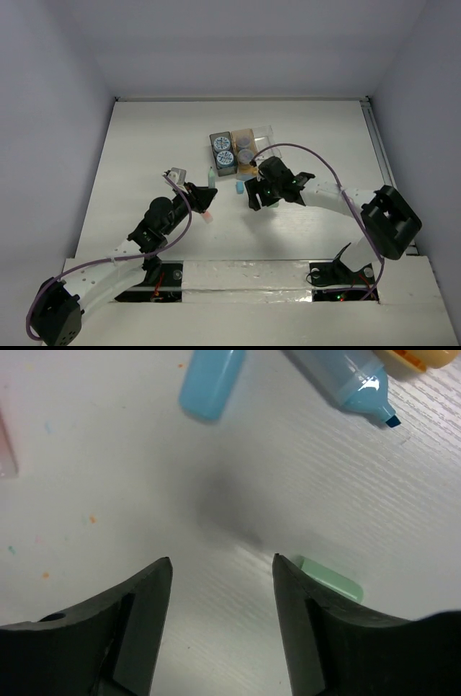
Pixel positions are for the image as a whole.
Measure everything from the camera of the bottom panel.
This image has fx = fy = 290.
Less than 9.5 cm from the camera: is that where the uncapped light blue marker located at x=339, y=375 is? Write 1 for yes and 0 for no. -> 0
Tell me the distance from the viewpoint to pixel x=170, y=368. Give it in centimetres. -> 15.4 cm
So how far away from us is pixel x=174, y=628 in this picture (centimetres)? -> 20.9 cm
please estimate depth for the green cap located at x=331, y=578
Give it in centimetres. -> 16.9 cm
